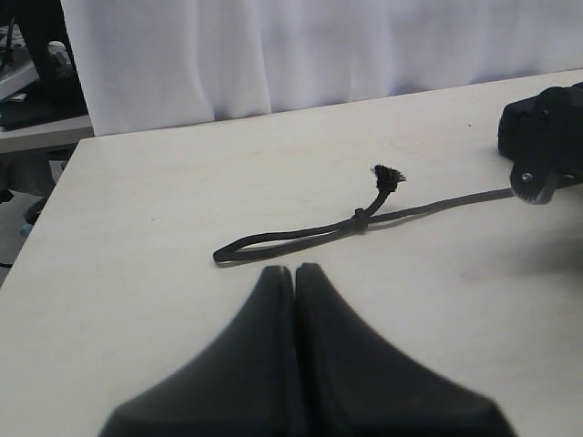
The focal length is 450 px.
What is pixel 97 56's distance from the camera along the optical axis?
590mm

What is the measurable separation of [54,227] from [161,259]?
0.471ft

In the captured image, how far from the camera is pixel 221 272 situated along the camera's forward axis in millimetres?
397

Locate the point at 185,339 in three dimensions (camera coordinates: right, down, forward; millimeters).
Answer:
(-79, 106, 340)

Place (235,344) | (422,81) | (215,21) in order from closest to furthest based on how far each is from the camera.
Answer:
1. (235,344)
2. (215,21)
3. (422,81)

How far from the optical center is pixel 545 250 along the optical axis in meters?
0.388

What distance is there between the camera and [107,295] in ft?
1.262

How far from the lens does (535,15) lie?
678 mm

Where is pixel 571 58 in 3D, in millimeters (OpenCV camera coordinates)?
(452, -224, 727)

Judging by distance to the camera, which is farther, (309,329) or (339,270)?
(339,270)

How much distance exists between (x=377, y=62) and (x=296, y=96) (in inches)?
5.10

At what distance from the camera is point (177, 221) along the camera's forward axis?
0.467 m

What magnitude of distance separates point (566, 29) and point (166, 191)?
0.648 m

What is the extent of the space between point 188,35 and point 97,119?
0.179 metres

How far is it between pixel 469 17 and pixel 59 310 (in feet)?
2.115

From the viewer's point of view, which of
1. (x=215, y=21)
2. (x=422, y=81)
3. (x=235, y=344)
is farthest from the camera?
(x=422, y=81)

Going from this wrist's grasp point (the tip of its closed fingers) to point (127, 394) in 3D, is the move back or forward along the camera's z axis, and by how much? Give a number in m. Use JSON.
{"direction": "forward", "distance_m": 0.185}

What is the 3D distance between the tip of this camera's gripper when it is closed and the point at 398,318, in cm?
24.2

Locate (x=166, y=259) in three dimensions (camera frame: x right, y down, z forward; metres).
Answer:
(-0.115, 0.057, 0.419)

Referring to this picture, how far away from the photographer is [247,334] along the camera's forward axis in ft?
0.264

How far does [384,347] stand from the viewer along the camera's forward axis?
0.250ft

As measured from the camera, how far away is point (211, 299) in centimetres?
37.0

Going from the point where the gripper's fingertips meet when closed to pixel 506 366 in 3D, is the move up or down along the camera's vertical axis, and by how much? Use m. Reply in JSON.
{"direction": "down", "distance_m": 0.079}

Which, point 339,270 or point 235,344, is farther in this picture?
point 339,270

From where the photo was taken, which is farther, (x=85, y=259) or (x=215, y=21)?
(x=215, y=21)

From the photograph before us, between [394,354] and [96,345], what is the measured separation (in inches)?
12.80

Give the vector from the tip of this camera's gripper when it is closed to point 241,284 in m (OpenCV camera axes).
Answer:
(-0.043, 0.042, 0.263)
